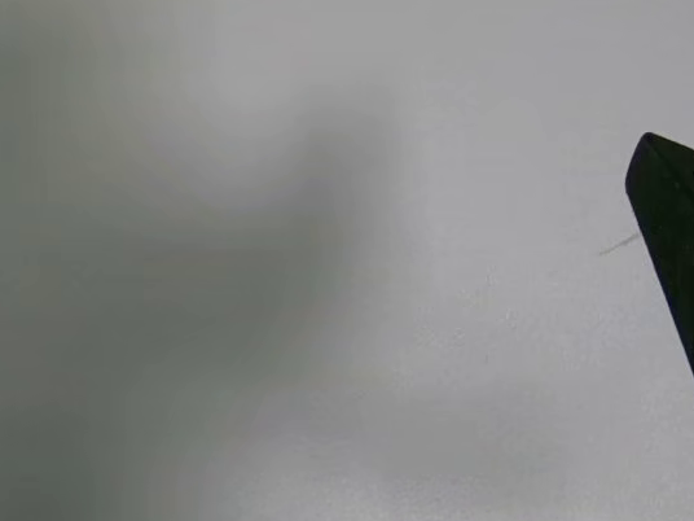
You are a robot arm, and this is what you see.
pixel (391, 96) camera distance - 0.243 m.
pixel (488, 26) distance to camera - 0.249 m.
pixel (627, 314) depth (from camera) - 0.247 m.
